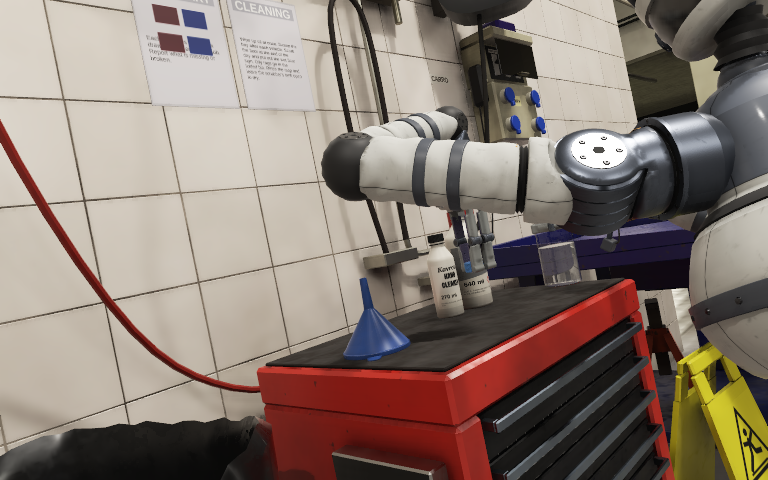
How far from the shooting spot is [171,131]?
1.205 m

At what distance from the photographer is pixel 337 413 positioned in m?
0.874

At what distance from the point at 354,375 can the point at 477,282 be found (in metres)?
0.426

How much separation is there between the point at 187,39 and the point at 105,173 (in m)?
0.384

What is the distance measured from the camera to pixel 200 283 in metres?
1.202

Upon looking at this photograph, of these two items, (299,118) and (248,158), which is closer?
(248,158)

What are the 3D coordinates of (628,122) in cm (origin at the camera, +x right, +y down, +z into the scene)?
(142.6, -68.5, 319.5)

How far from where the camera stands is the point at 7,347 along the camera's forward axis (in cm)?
94.0

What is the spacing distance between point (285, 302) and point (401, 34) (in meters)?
1.008

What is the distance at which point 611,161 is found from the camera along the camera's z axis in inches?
23.01

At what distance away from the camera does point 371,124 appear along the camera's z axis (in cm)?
165.9

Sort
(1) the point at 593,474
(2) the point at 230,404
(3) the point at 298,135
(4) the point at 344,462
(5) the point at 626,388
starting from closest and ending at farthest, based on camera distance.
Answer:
(4) the point at 344,462 → (1) the point at 593,474 → (5) the point at 626,388 → (2) the point at 230,404 → (3) the point at 298,135

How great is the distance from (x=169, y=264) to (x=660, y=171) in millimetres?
953

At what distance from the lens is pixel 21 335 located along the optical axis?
0.957 metres

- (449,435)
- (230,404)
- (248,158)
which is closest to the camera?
(449,435)

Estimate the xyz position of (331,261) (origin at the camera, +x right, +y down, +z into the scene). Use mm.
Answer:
(-141, 58, 1472)

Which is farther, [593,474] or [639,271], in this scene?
[639,271]

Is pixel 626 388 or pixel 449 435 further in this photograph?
pixel 626 388

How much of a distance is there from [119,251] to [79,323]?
0.155 m

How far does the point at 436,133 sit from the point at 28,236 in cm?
75.1

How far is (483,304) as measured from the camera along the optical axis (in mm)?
1159

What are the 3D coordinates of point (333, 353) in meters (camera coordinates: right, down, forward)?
(-0.090, 0.203, 0.980)

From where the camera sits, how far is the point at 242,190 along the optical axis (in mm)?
1311
